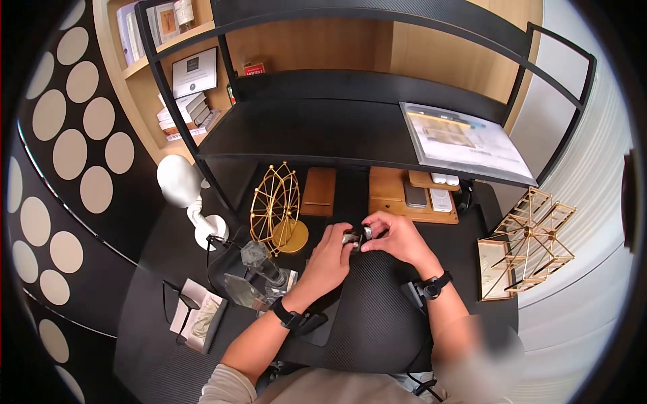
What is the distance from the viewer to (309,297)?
31.9cm

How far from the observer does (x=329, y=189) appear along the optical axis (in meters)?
0.601

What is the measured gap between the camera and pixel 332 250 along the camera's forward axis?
0.354 meters

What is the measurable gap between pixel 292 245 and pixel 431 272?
325mm

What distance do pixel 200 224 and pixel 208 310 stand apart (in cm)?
22.1

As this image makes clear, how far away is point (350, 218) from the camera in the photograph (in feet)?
1.779

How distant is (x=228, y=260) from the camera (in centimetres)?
44.7

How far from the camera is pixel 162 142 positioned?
76.2cm

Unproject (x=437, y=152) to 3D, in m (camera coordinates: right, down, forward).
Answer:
(0.199, -0.086, 0.315)

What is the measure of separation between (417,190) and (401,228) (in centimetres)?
25.1

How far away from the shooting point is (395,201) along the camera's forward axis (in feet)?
1.837

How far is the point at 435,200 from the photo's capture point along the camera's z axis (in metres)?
0.542

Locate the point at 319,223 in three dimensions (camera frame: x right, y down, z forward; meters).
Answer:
(-0.010, 0.058, 0.543)

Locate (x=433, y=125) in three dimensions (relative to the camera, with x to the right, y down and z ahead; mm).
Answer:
(242, -168, 384)

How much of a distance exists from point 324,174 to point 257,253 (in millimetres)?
395

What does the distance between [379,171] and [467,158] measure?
328mm

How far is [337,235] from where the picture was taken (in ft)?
1.221

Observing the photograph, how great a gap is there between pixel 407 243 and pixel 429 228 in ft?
0.821
